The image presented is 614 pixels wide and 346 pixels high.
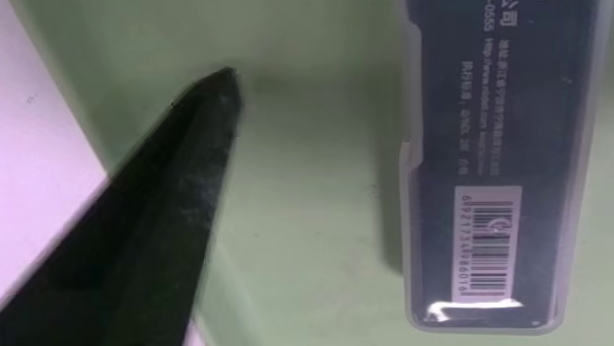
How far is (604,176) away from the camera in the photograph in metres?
0.129

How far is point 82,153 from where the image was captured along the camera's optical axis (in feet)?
0.514

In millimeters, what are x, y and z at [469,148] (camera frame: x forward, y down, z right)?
(115, -4, 30)

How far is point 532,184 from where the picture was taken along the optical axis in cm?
11.8

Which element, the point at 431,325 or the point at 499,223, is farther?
the point at 431,325

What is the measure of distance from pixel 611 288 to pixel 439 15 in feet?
0.293

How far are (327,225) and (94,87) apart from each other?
5.8 centimetres

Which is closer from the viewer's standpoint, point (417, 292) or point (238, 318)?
point (417, 292)

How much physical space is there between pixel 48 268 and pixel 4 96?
8.0cm

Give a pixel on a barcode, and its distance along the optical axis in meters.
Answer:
(487, 245), 0.129 meters

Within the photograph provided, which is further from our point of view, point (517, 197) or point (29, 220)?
point (29, 220)

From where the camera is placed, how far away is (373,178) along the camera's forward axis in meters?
0.142

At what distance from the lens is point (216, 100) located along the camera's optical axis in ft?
0.372

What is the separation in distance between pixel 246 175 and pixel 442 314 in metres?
0.054

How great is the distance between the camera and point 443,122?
11.3 cm

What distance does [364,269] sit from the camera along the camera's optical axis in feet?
0.521

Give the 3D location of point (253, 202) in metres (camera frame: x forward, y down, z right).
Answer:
(0.152, 0.007, -0.012)

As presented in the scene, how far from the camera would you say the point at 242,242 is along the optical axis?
0.160 meters
